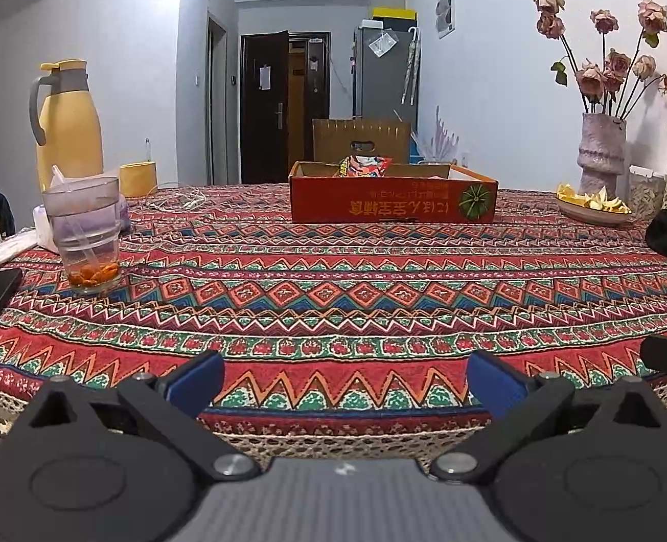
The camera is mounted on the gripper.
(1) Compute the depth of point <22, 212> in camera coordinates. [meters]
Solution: 2.799 meters
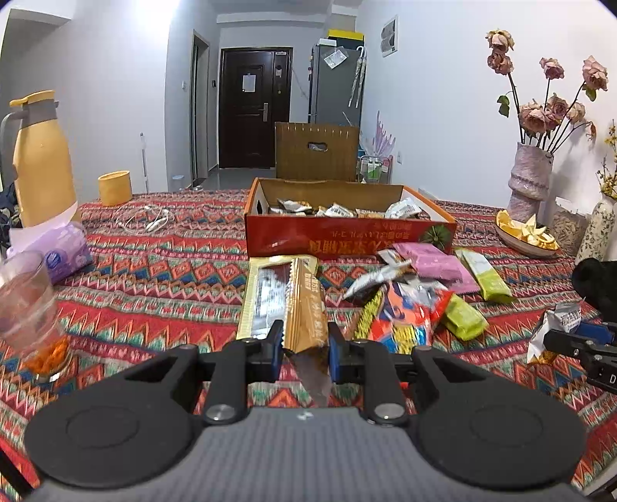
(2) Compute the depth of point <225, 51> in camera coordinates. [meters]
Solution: 3.719 meters
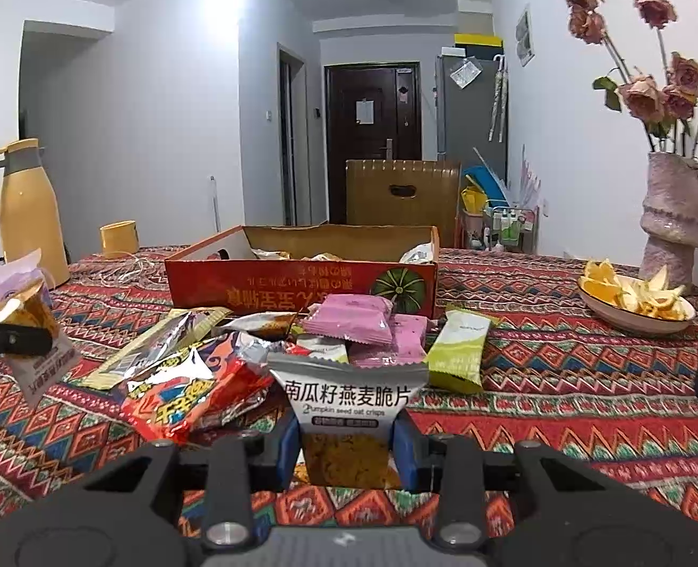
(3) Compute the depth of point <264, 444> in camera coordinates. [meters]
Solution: 0.099 meters
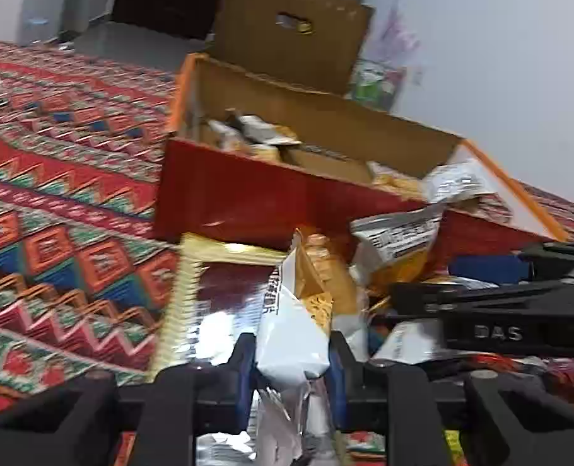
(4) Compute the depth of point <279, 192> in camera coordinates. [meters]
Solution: 0.282 meters
